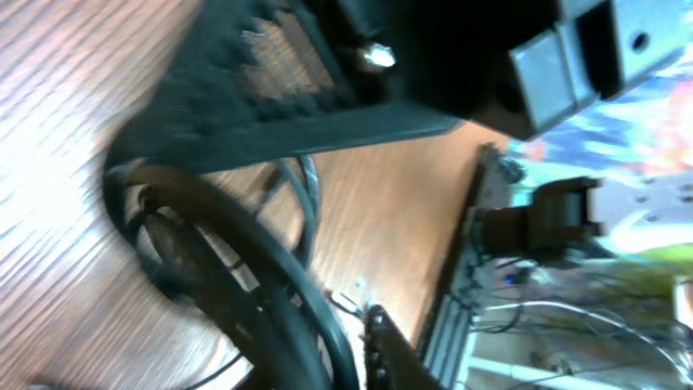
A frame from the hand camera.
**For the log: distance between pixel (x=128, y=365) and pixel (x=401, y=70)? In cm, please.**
27.0 cm

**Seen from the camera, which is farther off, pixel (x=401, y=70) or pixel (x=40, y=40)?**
pixel (x=40, y=40)

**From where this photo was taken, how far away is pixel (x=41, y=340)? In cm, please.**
21.5 cm

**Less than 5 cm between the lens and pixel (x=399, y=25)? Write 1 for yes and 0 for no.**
0

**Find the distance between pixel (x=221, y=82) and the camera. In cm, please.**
8.0 cm

